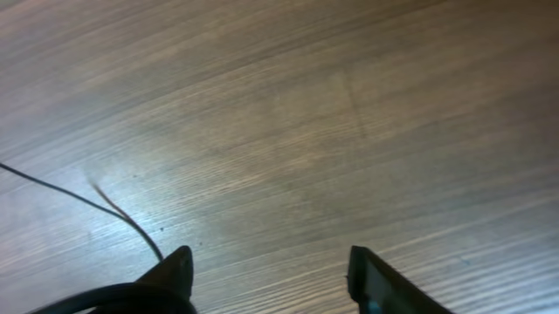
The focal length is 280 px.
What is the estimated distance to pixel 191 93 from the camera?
37.4 centimetres

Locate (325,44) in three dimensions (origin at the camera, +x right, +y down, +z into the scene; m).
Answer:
(0.062, -0.142, 0.361)

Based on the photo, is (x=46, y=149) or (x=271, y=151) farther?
(x=46, y=149)

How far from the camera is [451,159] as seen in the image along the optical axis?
0.32 meters

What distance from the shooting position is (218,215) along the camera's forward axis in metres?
0.35

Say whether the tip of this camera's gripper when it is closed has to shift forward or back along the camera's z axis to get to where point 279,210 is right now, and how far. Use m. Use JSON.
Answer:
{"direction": "forward", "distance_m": 0.245}

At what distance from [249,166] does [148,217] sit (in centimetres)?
14.5

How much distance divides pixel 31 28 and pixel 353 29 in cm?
47.1

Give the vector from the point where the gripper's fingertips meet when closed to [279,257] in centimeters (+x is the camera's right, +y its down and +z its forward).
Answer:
(0.4, 8.5, 23.8)

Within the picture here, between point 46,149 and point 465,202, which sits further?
point 46,149

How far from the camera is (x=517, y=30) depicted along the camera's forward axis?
334 millimetres

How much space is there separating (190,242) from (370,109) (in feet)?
0.90

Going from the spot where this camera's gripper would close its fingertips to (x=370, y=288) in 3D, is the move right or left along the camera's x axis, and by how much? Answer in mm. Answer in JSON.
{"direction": "right", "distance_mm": 26}

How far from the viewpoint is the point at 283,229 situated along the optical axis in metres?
0.34

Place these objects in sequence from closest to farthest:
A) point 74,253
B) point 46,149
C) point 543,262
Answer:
point 543,262, point 74,253, point 46,149

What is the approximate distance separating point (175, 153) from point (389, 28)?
31.6 cm

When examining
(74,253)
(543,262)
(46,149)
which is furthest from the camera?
(46,149)

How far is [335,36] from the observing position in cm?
36.1

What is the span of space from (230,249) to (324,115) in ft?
0.65

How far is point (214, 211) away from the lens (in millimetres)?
350

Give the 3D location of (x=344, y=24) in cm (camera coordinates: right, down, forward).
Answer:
(8.7, -16.9, 36.1)

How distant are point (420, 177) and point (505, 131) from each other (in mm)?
110

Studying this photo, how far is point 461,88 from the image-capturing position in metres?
0.33

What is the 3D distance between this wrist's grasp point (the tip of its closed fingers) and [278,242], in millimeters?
250

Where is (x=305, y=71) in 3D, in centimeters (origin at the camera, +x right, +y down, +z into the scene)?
(3.6, -10.8, 35.9)

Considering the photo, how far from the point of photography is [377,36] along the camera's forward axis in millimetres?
354

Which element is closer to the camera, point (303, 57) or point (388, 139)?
point (388, 139)
